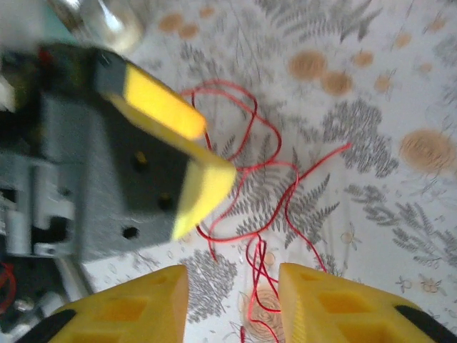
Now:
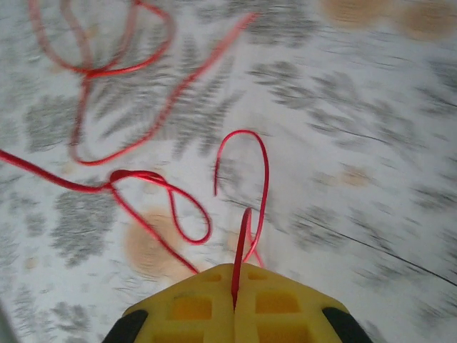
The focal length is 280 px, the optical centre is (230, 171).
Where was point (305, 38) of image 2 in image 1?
[389, 171]
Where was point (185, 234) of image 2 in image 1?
hidden
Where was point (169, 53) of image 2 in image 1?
[279, 160]
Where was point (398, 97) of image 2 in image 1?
out of view
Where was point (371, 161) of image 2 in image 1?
[441, 276]
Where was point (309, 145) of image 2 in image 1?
[393, 255]
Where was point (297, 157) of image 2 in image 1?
[383, 263]
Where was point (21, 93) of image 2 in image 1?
hidden
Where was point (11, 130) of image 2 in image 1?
hidden
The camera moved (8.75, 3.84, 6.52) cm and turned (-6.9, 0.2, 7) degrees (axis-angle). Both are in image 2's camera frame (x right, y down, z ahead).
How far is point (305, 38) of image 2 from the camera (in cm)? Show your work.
Same point in image 1: (389, 171)
Lens distortion: small
Without the rotation = (389, 171) rotated by (6.9, -0.2, -7) degrees = (386, 118)
Parallax in x = 386 − 305 = 81 px
Pixels from centre = 386 − 230 = 156 px
Depth = (focal length × move right − pixels from centre × move ahead) ÷ parallax = (280 × 8.75 − 156 × 6.52) ÷ 81 = (2450 − 1017.12) ÷ 81 = 1432.88 ÷ 81 = 17.7 cm
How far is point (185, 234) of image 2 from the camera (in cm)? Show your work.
Same point in image 1: hidden, so can't triangulate
Depth by eye ≈ 16.6 cm
